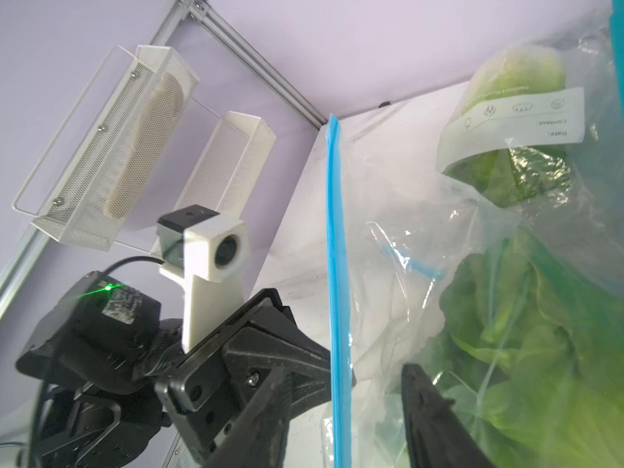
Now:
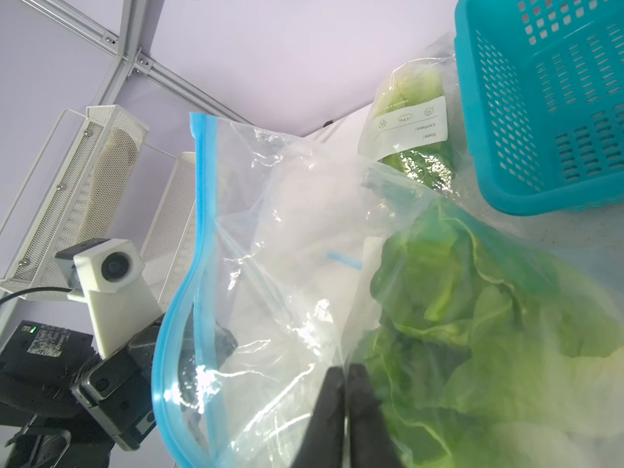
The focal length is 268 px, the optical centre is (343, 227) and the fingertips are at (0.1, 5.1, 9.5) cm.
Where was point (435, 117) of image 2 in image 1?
[567, 112]
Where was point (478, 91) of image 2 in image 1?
out of view
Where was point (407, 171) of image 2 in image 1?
[516, 172]
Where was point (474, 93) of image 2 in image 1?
out of view
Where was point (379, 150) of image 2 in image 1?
[482, 142]
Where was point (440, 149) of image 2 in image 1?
[570, 152]
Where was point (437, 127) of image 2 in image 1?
[569, 125]
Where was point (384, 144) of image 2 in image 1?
[491, 136]
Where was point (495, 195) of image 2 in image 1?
out of view
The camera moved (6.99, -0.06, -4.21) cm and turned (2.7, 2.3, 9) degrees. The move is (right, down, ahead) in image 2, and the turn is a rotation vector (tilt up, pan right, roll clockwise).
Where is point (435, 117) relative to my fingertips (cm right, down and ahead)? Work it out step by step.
Match in image 1: (567, 112)
Lens distortion: small
With the camera's turn undone = (567, 112) rotated by (-2.7, -2.3, -9) degrees = (526, 99)
Shift in x = 526 - 435 = 91 px
Pixels from centre = 526 - 343 = 183 px
Depth = (focal length · move right - pixels from centre · move ahead) / shift = (268 · 6.99 - 183 · (-4.21)) / 91 = (1873.32 - (-770.43)) / 91 = 2643.75 / 91 = 29.1 cm
Right of the camera ≈ 10.0 cm
Down from the camera ≈ -11.0 cm
Offset = (right, down, depth) - fingertips = (10.0, -11.0, 29.1) - (0.1, 5.1, 9.5) = (9.9, -16.1, 19.6) cm
Between the fingers? no
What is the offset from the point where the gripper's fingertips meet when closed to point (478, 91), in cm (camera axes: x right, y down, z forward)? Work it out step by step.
Match in image 1: out of view, so can't triangulate
Depth by eye ≈ 24.1 cm
Right of the camera ≈ 12.2 cm
Down from the camera ≈ -11.4 cm
Offset = (right, down, depth) - fingertips = (12.2, -11.4, 24.1) - (0.1, 5.1, 9.5) = (12.1, -16.5, 14.6) cm
Between the fingers? no
